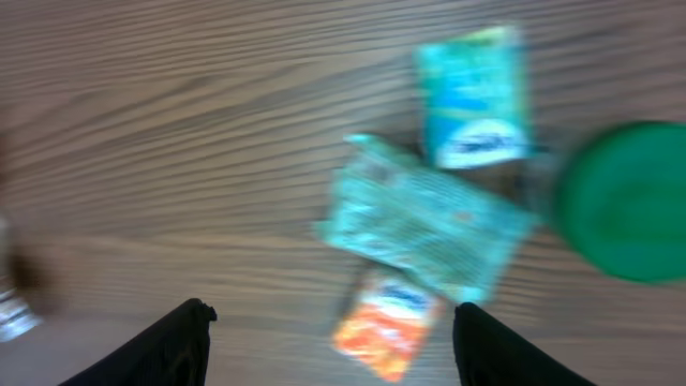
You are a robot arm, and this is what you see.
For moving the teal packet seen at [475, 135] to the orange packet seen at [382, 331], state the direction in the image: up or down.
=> Down.
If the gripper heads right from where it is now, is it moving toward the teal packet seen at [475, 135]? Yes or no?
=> Yes.
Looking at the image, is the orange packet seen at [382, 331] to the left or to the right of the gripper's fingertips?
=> Right.
